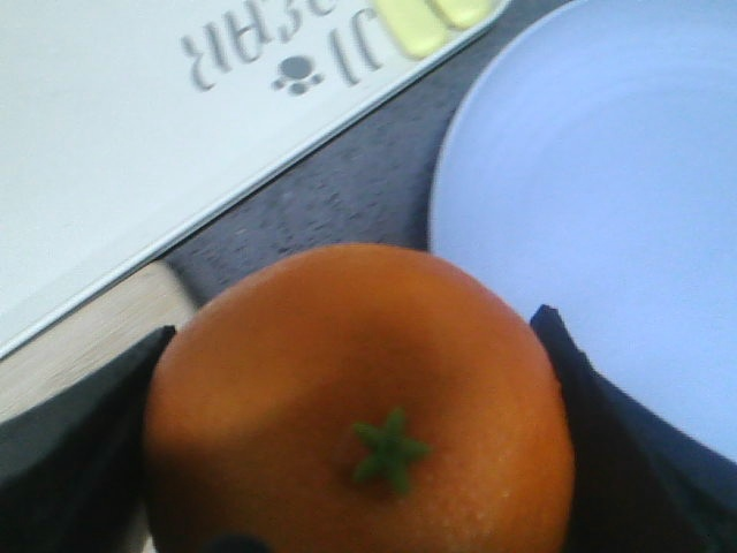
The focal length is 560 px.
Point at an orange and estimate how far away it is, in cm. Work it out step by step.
Pixel: (339, 336)
Edge pixels: (149, 398), (561, 398)
Apparent span = 561 - 149 = 412 px
Actual span ≈ 6.5 cm
Depth = focal length · actual span / apparent span = 560 · 6.5 / 412 = 8.8 cm
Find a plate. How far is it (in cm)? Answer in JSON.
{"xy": [584, 198], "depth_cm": 22.3}
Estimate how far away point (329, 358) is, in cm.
7.9
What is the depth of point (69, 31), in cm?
25.6
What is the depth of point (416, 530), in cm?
6.9
